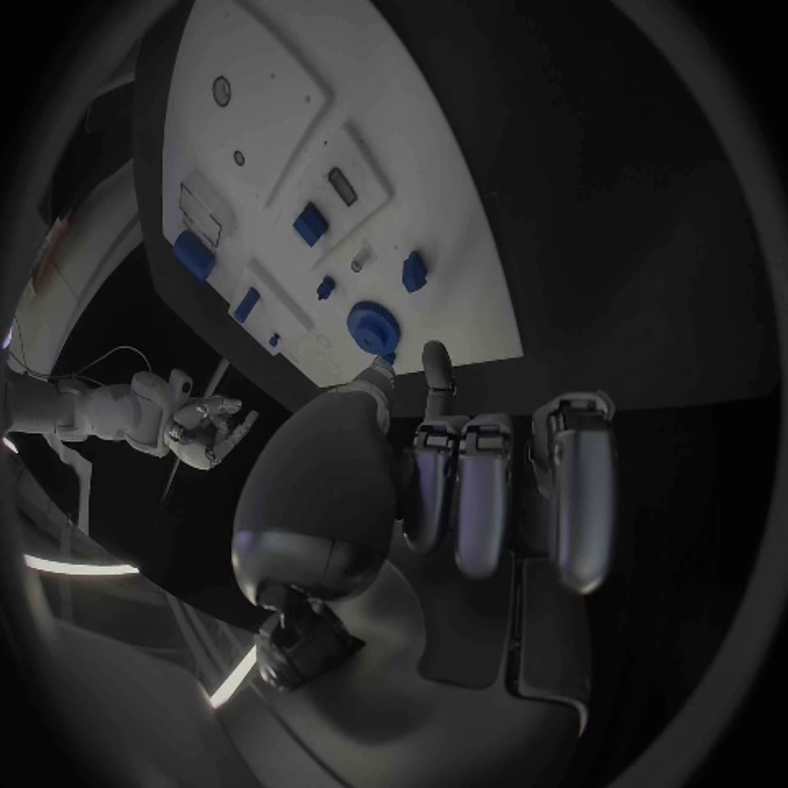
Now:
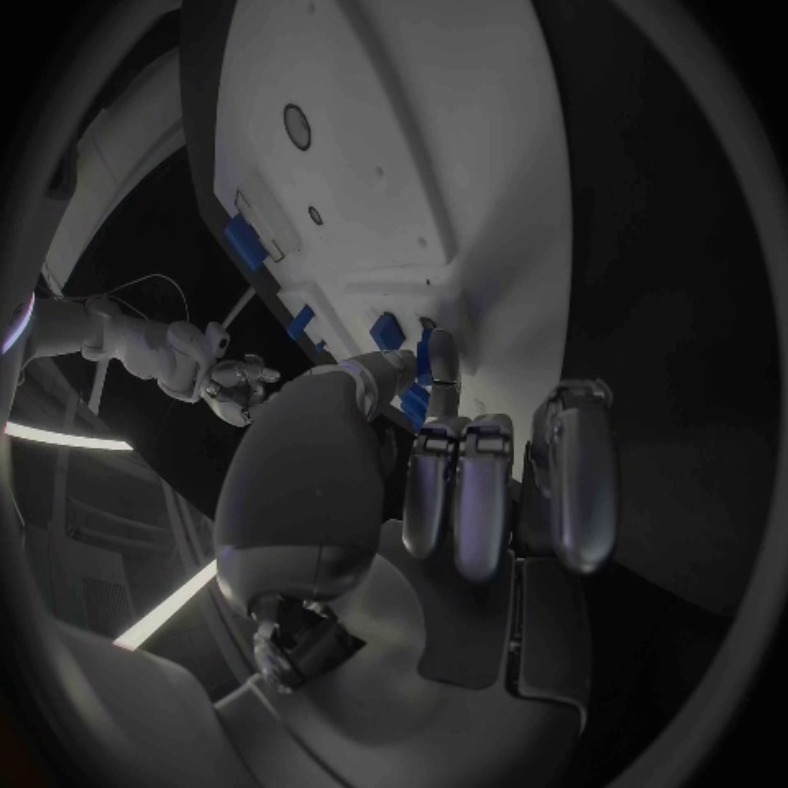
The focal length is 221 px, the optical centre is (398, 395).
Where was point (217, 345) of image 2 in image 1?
[180, 389]
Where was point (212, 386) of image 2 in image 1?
[175, 429]
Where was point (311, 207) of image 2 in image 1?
[235, 152]
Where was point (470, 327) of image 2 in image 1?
[367, 153]
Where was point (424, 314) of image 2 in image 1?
[329, 169]
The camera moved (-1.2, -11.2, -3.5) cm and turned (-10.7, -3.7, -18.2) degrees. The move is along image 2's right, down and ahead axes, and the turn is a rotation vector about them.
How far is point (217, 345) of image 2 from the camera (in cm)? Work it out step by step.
Same point in image 1: (180, 389)
Lens distortion: too large to triangulate
Depth ~ 32.3 cm
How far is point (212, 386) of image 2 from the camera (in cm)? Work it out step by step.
Same point in image 1: (175, 429)
Lens distortion: too large to triangulate
Depth ~ 31.0 cm
